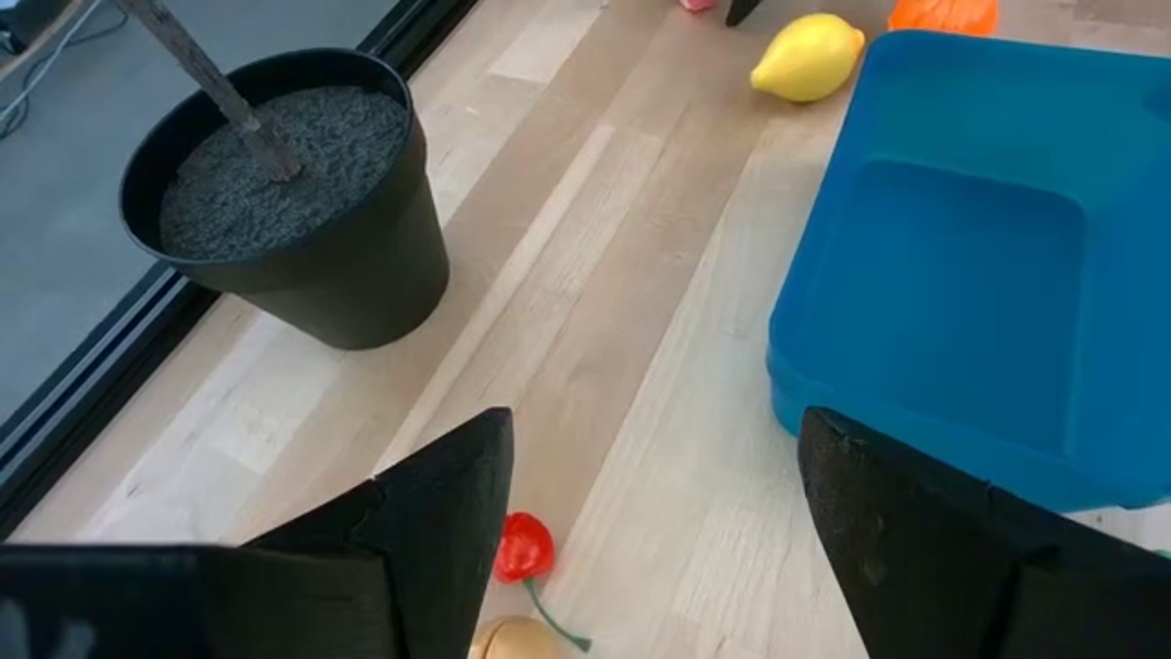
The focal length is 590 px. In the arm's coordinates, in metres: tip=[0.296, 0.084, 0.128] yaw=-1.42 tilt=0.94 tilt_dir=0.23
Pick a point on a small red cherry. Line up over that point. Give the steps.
Small red cherry: pixel (522, 548)
Spot straight below the gripper: (658, 586)
Offset right in the picture ~ -0.050 m
Offset up in the picture ~ 0.012 m
Picture right, in the arm's axes = (cos(yaw), sin(yaw)) = (cos(-1.42), sin(-1.42)) = (0.150, -0.989)
Picture up, in the arm's axes = (-sin(yaw), cos(yaw)) = (0.989, 0.150)
Move = offset right * picture right + offset up * picture up = -0.050 * (0.150, -0.989) + 0.012 * (0.989, 0.150) = (0.004, 0.051) m
New position = tip + move = (0.296, 0.084) + (0.004, 0.051) = (0.300, 0.135) m
Length of the move = sqrt(0.004**2 + 0.051**2) = 0.051 m
Lined up already (within 0.02 m)? 0.051 >= 0.02, so no
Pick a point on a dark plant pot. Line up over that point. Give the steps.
Dark plant pot: pixel (290, 193)
Spot straight below the gripper: (658, 586)
Offset right in the picture ~ -0.140 m
Offset up in the picture ~ 0.137 m
Picture right, in the arm's axes = (cos(yaw), sin(yaw)) = (cos(-1.42), sin(-1.42)) = (0.150, -0.989)
Picture up, in the arm's axes = (-sin(yaw), cos(yaw)) = (0.989, 0.150)
Move = offset right * picture right + offset up * picture up = -0.140 * (0.150, -0.989) + 0.137 * (0.989, 0.150) = (0.114, 0.159) m
New position = tip + move = (0.296, 0.084) + (0.114, 0.159) = (0.410, 0.243) m
Length of the move = sqrt(0.114**2 + 0.159**2) = 0.196 m
Lined up already (within 0.02 m)? 0.196 >= 0.02, so no
